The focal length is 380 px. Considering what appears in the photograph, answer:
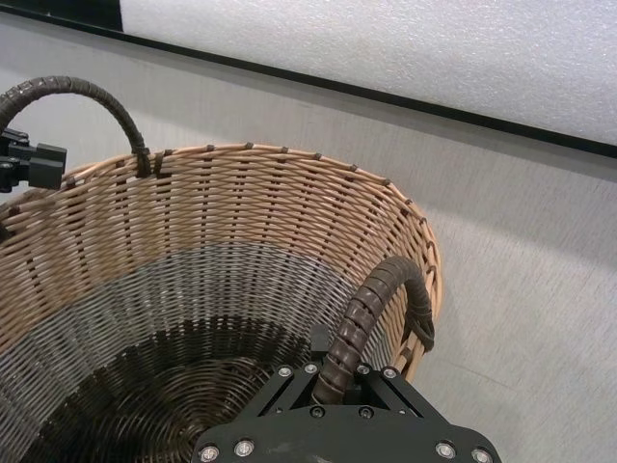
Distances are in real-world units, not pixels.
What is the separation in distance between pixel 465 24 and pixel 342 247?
10.45 inches

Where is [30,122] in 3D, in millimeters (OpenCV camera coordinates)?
(-656, -263, 888)

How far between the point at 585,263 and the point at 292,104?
41.9cm

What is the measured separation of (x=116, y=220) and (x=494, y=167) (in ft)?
1.35

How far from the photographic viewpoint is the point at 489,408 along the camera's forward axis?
0.58 meters

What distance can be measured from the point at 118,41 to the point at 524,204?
0.68 m

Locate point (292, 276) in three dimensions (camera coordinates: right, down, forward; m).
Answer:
(-0.020, 0.053, 0.478)

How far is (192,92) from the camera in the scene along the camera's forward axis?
0.61 metres

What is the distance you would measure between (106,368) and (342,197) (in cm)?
31.1

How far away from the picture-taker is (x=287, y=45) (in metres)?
0.48

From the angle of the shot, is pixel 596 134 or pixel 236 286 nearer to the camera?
pixel 596 134

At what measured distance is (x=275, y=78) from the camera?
531 mm

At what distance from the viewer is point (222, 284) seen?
464mm

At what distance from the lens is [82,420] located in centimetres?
37.1

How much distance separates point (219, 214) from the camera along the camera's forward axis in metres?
0.42

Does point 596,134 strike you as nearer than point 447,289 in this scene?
Yes

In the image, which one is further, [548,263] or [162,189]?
[548,263]

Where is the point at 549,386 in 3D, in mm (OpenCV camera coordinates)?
(334, 212, 523)

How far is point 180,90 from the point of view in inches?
24.48

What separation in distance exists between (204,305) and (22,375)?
0.617 ft

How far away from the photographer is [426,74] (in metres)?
0.42
